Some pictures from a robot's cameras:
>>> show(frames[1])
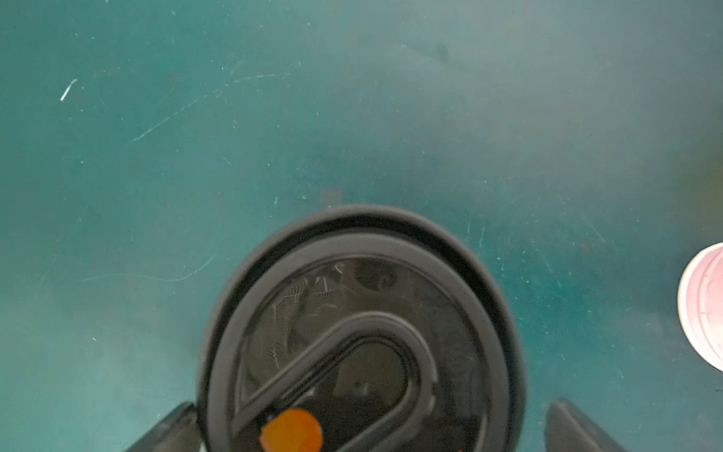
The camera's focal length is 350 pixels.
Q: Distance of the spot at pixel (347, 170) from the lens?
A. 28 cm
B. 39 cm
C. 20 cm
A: A.
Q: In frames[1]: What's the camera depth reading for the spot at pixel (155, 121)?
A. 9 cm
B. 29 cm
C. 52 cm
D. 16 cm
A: B.
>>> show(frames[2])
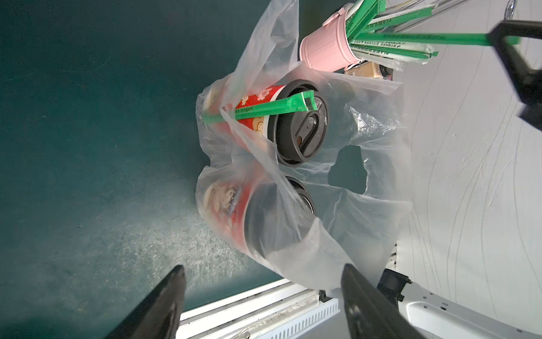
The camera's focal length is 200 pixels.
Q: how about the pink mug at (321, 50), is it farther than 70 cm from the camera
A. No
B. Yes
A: A.
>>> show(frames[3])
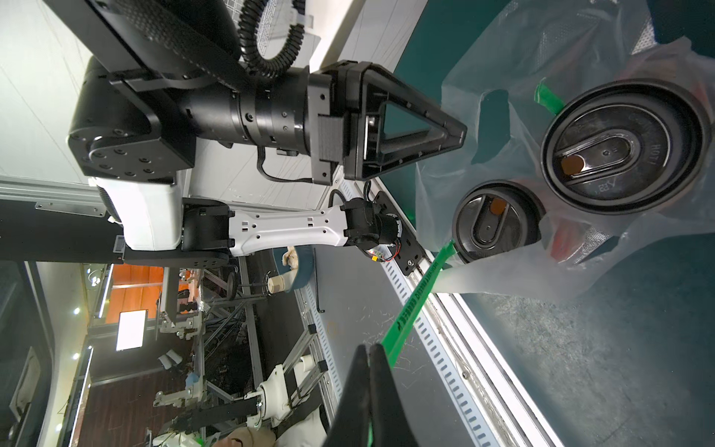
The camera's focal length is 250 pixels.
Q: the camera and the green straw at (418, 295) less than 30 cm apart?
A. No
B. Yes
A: B.
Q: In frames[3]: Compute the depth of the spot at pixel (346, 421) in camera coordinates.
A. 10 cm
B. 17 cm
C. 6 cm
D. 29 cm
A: C.
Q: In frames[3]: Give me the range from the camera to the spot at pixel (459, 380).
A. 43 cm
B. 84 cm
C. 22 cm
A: A.
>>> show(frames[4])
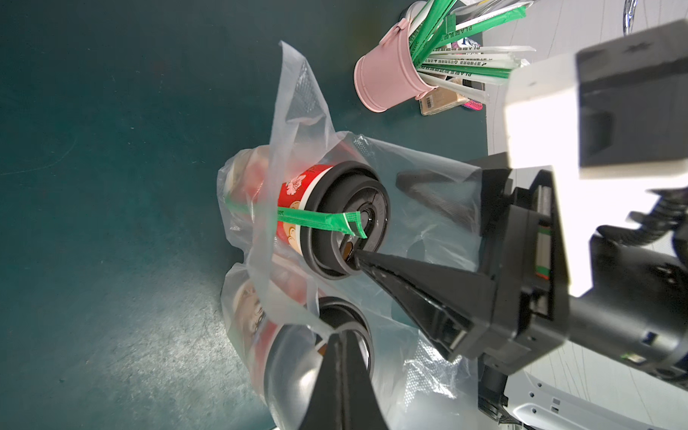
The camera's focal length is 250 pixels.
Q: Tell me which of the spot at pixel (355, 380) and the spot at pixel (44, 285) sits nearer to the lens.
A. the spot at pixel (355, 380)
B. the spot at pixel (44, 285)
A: A.
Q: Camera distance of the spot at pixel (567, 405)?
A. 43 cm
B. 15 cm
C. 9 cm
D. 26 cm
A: A.
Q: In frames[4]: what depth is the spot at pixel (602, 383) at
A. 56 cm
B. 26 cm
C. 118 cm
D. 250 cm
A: A.
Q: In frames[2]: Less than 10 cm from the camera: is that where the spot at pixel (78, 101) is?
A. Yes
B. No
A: B.
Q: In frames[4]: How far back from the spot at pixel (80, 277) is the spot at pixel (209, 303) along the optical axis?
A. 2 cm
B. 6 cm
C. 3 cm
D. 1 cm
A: B.
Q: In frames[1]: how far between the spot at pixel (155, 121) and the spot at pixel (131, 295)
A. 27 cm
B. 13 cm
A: B.
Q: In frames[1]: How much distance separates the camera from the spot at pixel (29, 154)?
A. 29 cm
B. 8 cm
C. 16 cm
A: A.
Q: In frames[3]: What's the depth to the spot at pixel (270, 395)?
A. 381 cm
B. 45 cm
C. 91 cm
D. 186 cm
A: C.
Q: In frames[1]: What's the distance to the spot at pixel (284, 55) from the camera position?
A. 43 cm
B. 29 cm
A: B.
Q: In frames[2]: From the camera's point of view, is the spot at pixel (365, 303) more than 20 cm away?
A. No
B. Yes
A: A.
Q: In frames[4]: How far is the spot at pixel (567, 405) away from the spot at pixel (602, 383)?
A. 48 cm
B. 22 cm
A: B.
